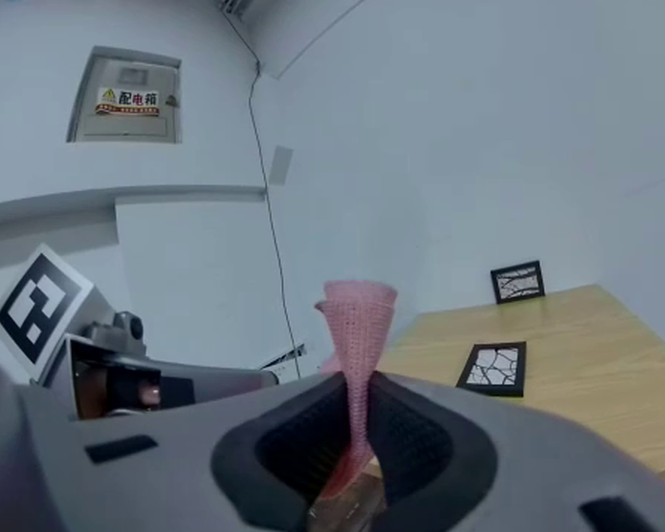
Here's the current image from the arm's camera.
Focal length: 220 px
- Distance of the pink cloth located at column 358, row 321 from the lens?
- About 0.10 m
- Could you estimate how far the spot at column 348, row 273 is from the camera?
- About 0.98 m
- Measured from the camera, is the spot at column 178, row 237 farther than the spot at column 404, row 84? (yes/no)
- Yes
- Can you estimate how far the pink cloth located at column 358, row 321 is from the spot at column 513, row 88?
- About 0.82 m
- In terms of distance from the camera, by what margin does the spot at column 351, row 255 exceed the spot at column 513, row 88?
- About 0.52 m
